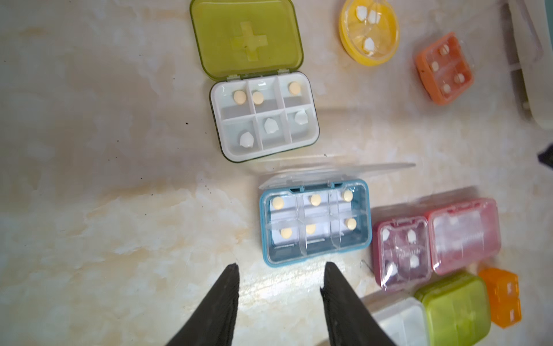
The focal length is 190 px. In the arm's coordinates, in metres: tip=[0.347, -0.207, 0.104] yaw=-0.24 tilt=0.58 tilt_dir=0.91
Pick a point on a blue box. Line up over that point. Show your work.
Blue box: pixel (314, 221)
Spot straight below the gripper: (251, 230)
Error right in the image ≈ 0.063 m
Error up in the image ≈ 0.006 m
Image right, in the arm's axes = (cos(yaw), sin(yaw)) = (cos(-0.24), sin(-0.24)) = (0.971, -0.238)
Image up, in the arm's axes = (-sin(yaw), cos(yaw)) = (0.238, 0.971)
Move = error right × image right + error up × image up = 0.063 × (0.971, -0.238) + 0.006 × (0.238, 0.971) = (0.063, -0.009) m
Target = tip + move = (0.347, -0.207) + (0.063, -0.009) = (0.410, -0.216) m
Length of the move = √(0.063² + (-0.009)²) = 0.064 m
Already lined up (within 0.02 m)? 0.064 ≥ 0.02, so no
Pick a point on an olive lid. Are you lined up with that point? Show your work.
Olive lid: pixel (249, 58)
Spot straight below the gripper: (251, 230)
Error right in the image ≈ -0.004 m
Error up in the image ≈ 0.155 m
Image right, in the arm's axes = (cos(yaw), sin(yaw)) = (cos(-0.24), sin(-0.24)) = (0.971, -0.238)
Image up, in the arm's axes = (-sin(yaw), cos(yaw)) = (0.238, 0.971)
Move = error right × image right + error up × image up = -0.004 × (0.971, -0.238) + 0.155 × (0.238, 0.971) = (0.033, 0.151) m
Target = tip + move = (0.347, -0.207) + (0.033, 0.151) = (0.380, -0.056) m
Length of the move = √(0.033² + 0.151²) = 0.155 m
Lined up (within 0.02 m)? 0.155 ≥ 0.02, so no
